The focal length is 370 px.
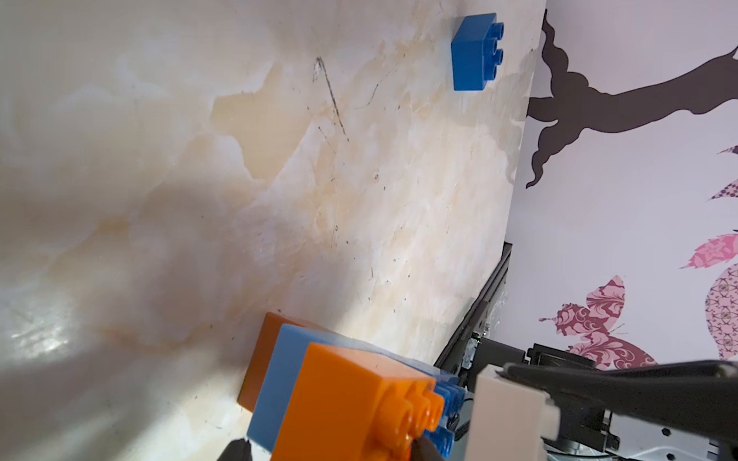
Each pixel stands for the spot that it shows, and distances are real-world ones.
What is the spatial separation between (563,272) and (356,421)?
681 millimetres

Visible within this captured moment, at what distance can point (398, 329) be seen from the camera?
9.86 inches

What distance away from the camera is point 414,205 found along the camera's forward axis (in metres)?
0.233

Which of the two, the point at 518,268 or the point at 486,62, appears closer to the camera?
the point at 486,62

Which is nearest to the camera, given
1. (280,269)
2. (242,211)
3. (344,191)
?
(242,211)

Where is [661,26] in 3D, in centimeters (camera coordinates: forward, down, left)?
(54.7, -24.7, -37.5)

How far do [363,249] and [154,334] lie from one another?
11.0 centimetres

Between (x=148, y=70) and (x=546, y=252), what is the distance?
692 millimetres

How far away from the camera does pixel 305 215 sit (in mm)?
133

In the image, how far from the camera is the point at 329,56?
5.15 inches

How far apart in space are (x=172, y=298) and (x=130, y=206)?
25 millimetres

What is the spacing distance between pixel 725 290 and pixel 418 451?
0.696 metres

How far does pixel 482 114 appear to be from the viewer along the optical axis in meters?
0.344

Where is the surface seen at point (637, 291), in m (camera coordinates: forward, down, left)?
(0.627, 0.093, -0.413)

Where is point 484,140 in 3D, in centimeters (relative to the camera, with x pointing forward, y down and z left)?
(37.0, -7.8, -10.6)

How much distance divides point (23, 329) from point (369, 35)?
0.144 meters

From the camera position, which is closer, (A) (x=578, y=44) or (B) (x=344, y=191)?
(B) (x=344, y=191)

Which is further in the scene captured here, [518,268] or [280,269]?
[518,268]

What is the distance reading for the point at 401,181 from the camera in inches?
8.20

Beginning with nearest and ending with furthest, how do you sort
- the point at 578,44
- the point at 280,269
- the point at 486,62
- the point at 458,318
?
1. the point at 280,269
2. the point at 486,62
3. the point at 458,318
4. the point at 578,44

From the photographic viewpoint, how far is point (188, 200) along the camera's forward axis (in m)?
0.088

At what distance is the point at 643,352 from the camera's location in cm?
64.3

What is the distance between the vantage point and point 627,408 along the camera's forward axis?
113 millimetres
